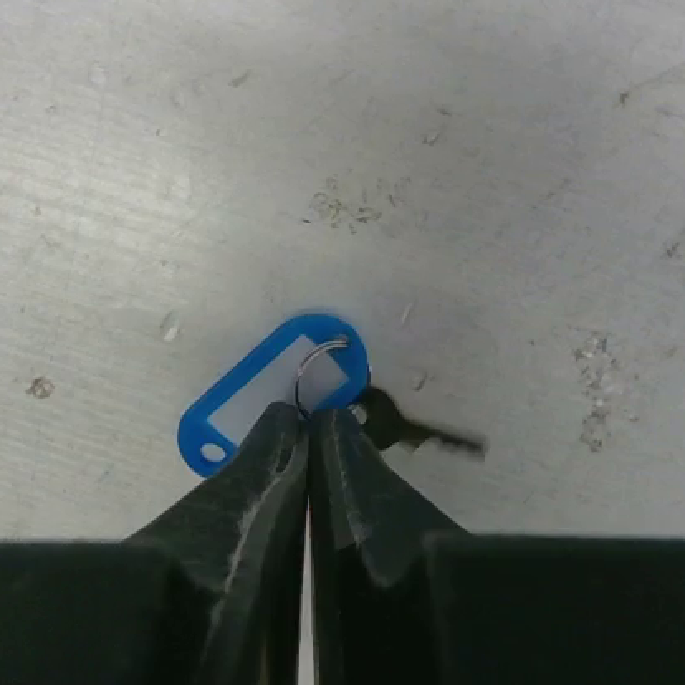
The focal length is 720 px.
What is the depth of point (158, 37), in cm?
12.7
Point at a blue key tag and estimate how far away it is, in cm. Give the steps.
Pixel: (215, 421)
Endpoints: (177, 434), (360, 341)
Apparent size = √((360 − 177)² + (434 − 341)²) = 205 px
Actual size ≈ 4.6 cm
Distance = focal length × actual size / apparent size = 720 × 4.6 / 205 = 16.2 cm
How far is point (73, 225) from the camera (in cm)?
14.0
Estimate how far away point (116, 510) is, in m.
0.167
